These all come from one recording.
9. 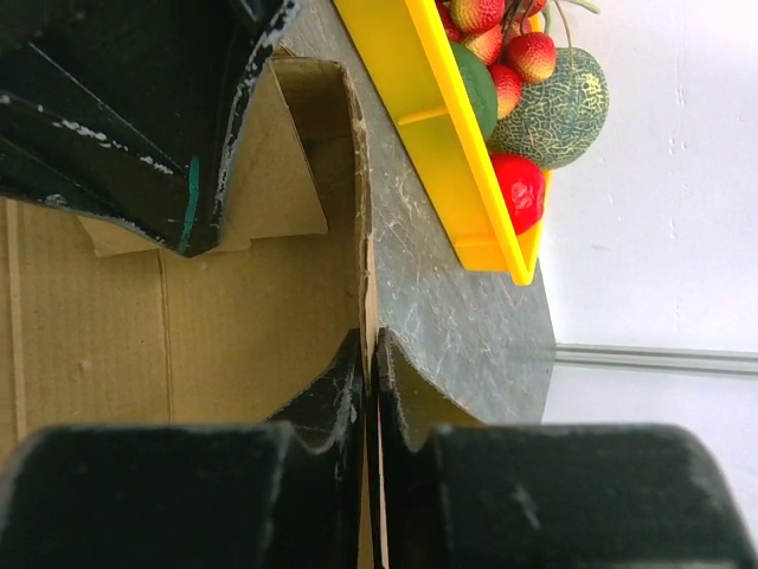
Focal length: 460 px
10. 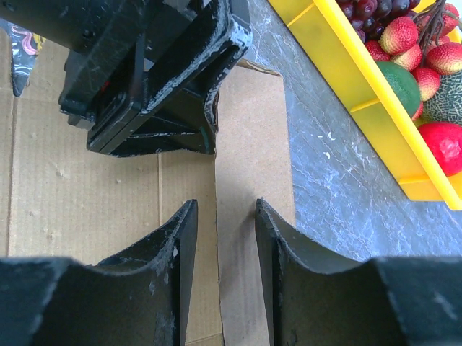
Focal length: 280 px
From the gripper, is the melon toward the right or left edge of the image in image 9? Right.
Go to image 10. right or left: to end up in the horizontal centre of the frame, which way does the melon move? Left.
